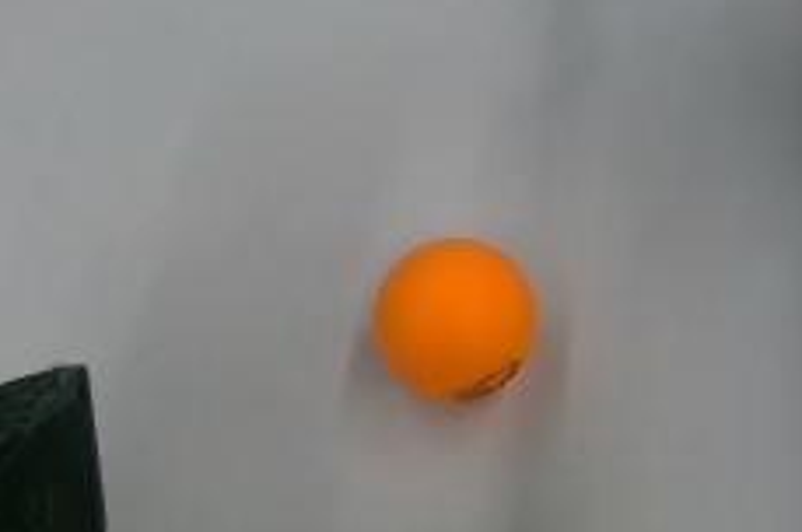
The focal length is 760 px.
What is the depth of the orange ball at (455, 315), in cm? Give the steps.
Physical size: about 3.7 cm
Opposite edges: (455, 239), (455, 400)
Size in the image = 400 - 239 = 161 px
Distance = focal length * physical size / size in the image = 760 * 3.7 / 161 = 17.5 cm
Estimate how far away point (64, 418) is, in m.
0.077
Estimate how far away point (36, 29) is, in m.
0.279
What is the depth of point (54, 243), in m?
0.241
